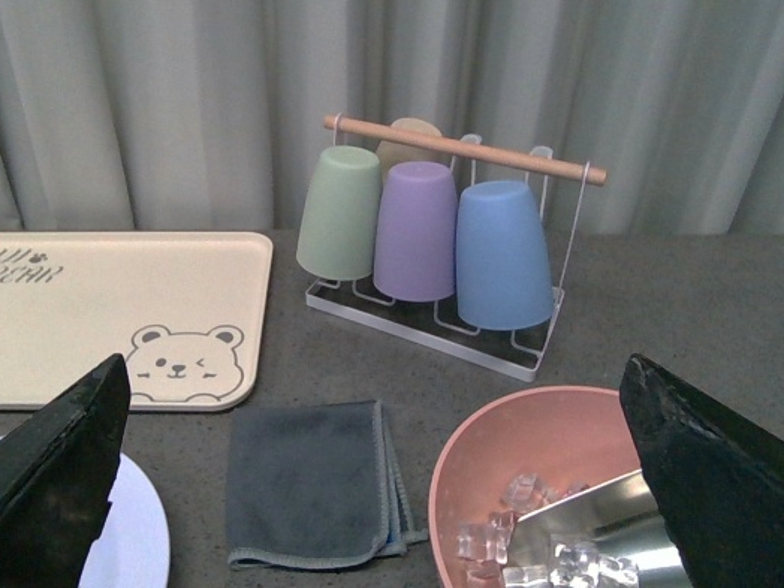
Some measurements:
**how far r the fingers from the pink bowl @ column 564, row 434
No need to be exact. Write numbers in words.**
Three hundred thirty-three millimetres.

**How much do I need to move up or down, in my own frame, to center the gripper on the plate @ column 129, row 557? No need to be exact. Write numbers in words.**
Two hundred seventy-eight millimetres down.

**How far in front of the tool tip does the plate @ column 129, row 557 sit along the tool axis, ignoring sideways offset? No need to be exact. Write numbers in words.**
One hundred thirty-seven millimetres.

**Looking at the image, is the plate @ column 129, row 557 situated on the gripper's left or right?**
Left.

